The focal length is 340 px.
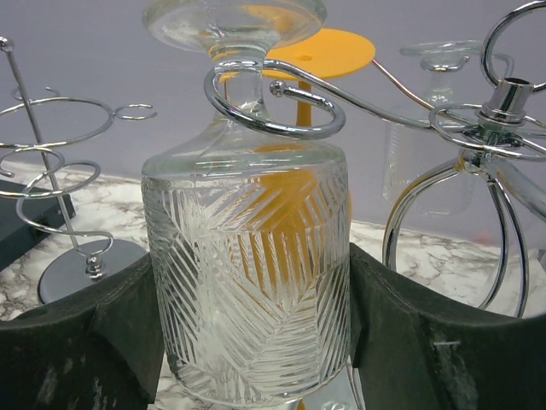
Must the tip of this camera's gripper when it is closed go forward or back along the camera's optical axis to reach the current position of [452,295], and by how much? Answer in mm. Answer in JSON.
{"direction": "forward", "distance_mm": 348}

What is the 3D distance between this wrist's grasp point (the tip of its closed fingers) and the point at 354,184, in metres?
0.49

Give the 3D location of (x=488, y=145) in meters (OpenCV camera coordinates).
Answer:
(0.095, -0.027, 0.147)

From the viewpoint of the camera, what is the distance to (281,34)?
10.0 cm

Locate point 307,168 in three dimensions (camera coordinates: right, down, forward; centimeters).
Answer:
(0.8, -1.0, 8.9)

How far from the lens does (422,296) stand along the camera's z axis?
0.09 metres

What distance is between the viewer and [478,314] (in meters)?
0.07

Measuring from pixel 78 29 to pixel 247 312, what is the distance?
670 millimetres

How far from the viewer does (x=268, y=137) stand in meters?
0.10

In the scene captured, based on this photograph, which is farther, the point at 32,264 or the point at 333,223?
the point at 32,264

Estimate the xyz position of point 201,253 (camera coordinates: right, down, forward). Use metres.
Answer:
(-0.020, 0.012, 0.089)

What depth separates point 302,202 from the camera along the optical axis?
89 mm

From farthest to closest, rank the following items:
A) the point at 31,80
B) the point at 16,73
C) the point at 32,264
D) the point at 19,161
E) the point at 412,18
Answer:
the point at 19,161 > the point at 31,80 > the point at 32,264 > the point at 412,18 > the point at 16,73

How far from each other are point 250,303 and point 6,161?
0.89 meters

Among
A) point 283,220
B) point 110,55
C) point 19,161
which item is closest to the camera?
point 283,220

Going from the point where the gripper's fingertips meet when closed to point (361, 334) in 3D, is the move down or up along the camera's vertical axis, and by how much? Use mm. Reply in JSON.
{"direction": "down", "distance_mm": 27}

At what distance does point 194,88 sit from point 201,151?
54.0 cm

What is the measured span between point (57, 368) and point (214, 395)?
48mm

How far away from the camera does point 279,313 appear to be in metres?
0.09

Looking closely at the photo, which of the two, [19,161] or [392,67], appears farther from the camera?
[19,161]

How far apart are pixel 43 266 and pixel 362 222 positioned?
1.746ft

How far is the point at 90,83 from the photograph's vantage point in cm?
61.9

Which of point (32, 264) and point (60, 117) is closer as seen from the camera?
point (32, 264)

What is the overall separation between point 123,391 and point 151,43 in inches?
23.17

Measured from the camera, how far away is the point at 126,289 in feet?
0.31

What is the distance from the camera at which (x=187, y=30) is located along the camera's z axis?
89 millimetres

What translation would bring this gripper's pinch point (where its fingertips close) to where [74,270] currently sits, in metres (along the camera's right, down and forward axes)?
(-0.272, 0.067, 0.308)
